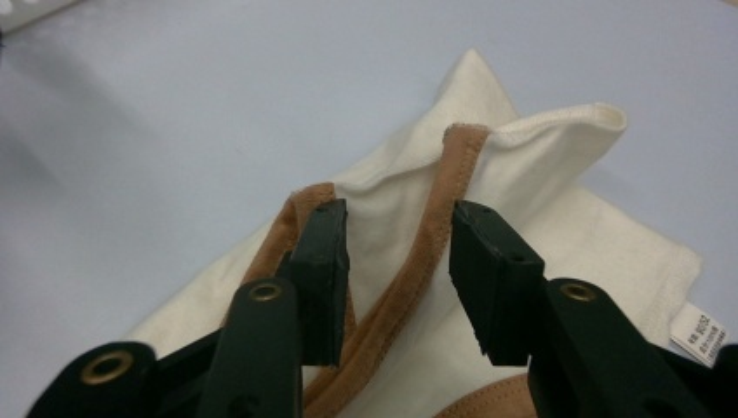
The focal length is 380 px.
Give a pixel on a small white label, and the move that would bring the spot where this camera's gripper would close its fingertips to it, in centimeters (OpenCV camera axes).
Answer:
[695, 335], offset (11.5, 4.1, 3.0)

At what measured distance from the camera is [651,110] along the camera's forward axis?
200 mm

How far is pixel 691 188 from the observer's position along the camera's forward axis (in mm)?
176

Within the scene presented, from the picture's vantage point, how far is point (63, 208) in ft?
0.522

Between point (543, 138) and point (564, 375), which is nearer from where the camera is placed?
point (564, 375)

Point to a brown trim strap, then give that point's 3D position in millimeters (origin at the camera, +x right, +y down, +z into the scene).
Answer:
[453, 175], at (28, -11, 123)

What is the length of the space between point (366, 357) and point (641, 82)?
0.219 metres

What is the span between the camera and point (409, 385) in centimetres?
12.9

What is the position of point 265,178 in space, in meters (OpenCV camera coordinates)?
(-0.046, -0.013, 0.170)

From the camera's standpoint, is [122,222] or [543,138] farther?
[122,222]

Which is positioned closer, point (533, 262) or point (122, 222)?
point (533, 262)

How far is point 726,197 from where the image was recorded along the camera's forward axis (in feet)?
0.571

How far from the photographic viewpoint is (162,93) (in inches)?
7.60

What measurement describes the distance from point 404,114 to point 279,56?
0.079 m

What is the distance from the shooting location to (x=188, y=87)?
196 millimetres

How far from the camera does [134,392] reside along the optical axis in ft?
0.165

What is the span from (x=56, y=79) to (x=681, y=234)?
1.016ft

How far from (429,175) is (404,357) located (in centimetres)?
6.4

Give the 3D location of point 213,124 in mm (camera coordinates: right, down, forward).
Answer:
(-76, -41, 184)
